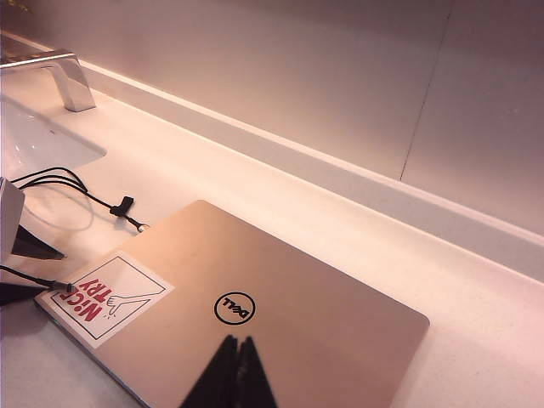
The laptop lid at <280, 281> sits 12.7 inches from the gripper's fingertips.
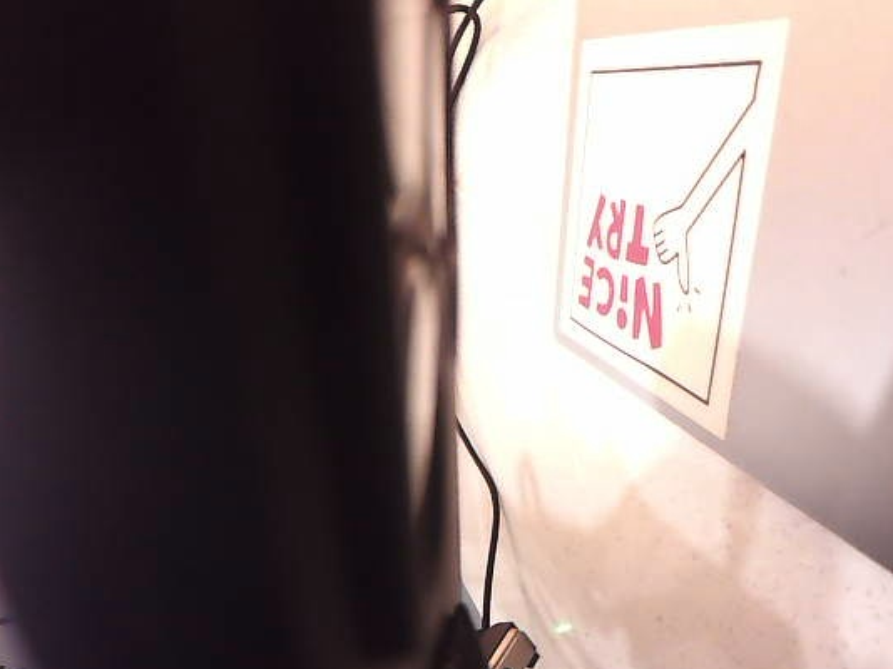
The red-lettered sticker at <654, 214> sits 5.3 inches from the gripper's fingertips.
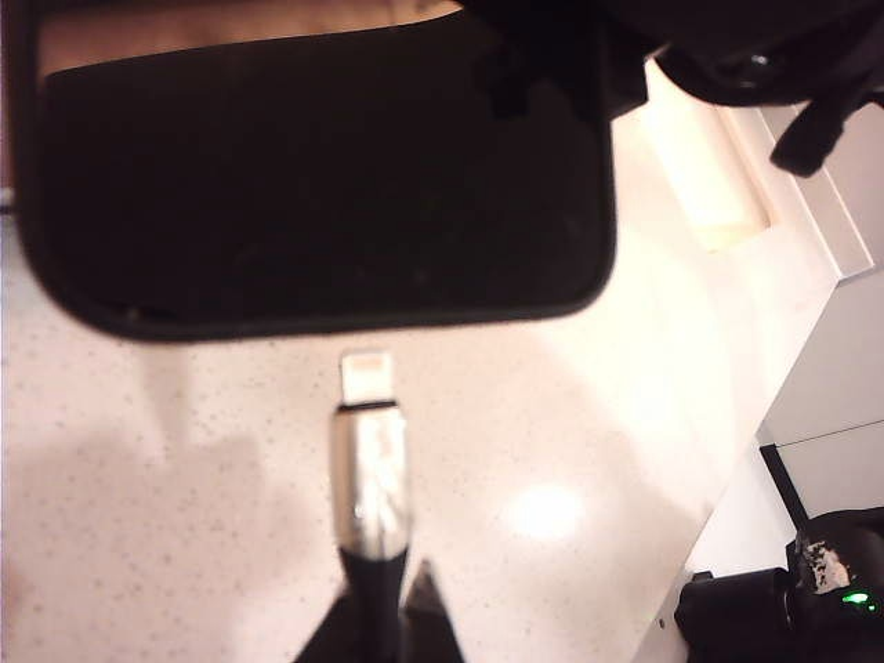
The flat black phone at <318, 173> sits 2.4 inches from the gripper's fingertips.
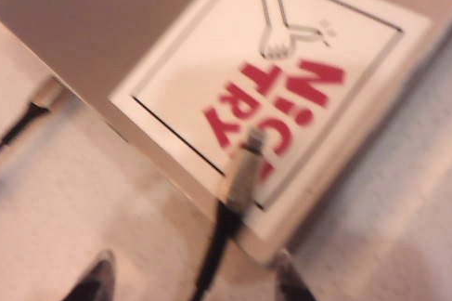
The red-lettered sticker at <276, 88> sits 2.9 inches from the gripper's fingertips.
